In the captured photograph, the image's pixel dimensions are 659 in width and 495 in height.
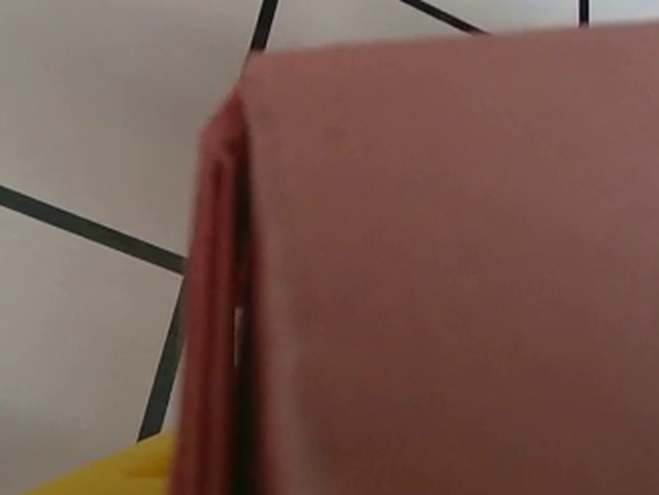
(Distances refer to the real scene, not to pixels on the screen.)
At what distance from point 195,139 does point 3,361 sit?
0.208ft

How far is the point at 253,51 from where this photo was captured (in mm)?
189

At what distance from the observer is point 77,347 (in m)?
0.146

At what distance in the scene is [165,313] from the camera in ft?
0.512

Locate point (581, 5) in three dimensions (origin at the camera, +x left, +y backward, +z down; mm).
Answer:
(-80, -258, -78)

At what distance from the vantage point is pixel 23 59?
0.523 ft

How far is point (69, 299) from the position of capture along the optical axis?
0.148 m

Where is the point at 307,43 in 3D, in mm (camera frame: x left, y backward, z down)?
(6, -198, -52)

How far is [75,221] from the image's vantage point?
0.504ft

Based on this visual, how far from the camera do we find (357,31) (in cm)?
20.8

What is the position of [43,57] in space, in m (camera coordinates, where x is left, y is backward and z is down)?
(0.062, -0.162, -0.041)

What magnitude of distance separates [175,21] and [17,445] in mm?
101

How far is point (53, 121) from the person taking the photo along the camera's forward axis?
15.8cm

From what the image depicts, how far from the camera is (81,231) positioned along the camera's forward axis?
153mm
